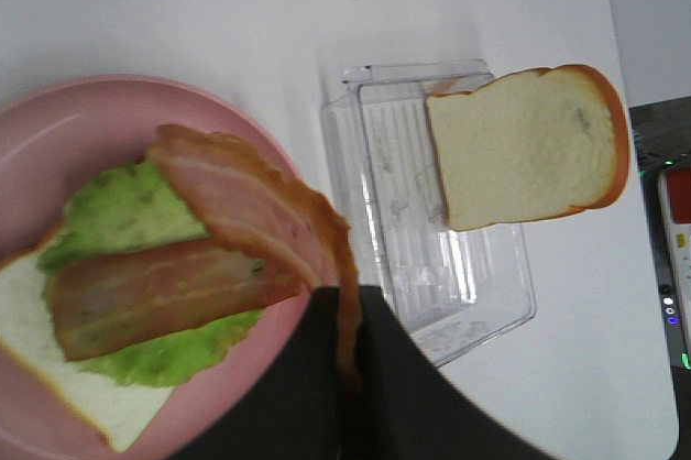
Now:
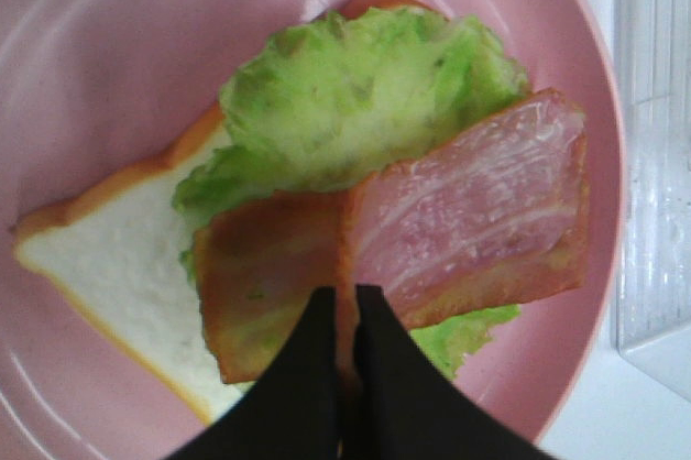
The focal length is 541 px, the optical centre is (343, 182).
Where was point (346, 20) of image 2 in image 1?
[134, 164]
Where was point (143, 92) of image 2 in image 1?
[20, 212]
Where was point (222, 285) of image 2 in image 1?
[66, 307]
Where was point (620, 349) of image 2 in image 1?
hidden
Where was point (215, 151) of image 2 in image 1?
[60, 236]
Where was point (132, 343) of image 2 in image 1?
[15, 346]
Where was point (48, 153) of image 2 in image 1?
out of view
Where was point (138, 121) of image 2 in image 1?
[17, 227]
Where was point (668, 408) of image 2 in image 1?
hidden
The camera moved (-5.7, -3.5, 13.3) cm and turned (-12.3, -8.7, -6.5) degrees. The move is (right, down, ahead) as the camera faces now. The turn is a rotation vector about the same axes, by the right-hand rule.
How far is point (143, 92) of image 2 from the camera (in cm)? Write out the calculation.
Match in image 1: (20, 212)
Lens distortion: small
Corrected for the turn = (20, 212) rotated by (12.3, 8.7, 6.5) degrees = (124, 67)
Disparity in y = 67 − 92 = -25 px
Pixels from centre = 67 − 182 = -115 px
Depth = (focal length × move down − pixels from centre × move ahead) ÷ disparity = (541 × (-3.5) − (-115) × 13.3) ÷ (-25) = (-1893.5 − (-1529.5)) ÷ (-25) = -364 ÷ (-25) = 14.6 cm
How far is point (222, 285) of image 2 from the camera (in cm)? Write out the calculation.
Match in image 1: (66, 307)
Lens distortion: small
Corrected for the turn = (66, 307) rotated by (12.3, 8.7, 6.5) degrees = (162, 160)
Disparity in y = 160 − 285 = -125 px
Pixels from centre = 160 − 182 = -22 px
Depth = (focal length × move down − pixels from centre × move ahead) ÷ disparity = (541 × (-3.5) − (-22) × 13.3) ÷ (-125) = (-1893.5 − (-292.6)) ÷ (-125) = -1600.9 ÷ (-125) = 12.8 cm
